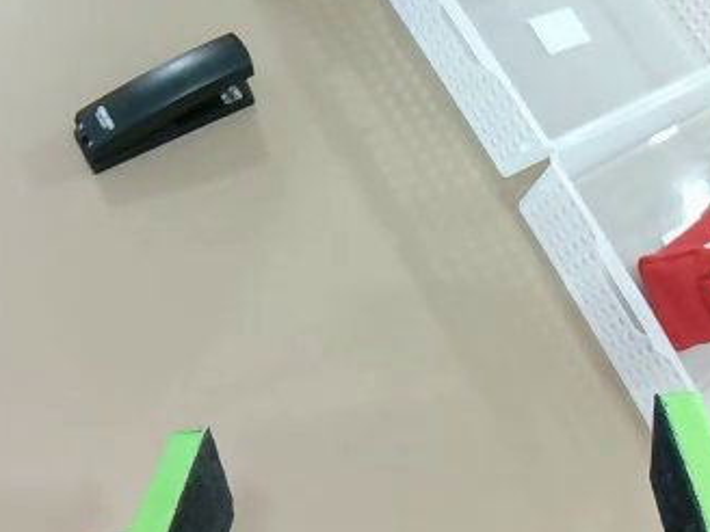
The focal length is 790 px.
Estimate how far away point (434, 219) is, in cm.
53.5
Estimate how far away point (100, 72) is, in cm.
50.5
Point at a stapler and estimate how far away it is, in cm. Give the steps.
Location: (165, 102)
Opposite edges: (76, 142), (252, 63)
Apparent span = √((252 - 76)² + (142 - 63)²) = 193 px
True span ≈ 11.9 cm
Distance = focal length · true span / apparent span = 790 · 11.9 / 193 = 48.7 cm
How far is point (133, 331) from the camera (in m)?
0.448
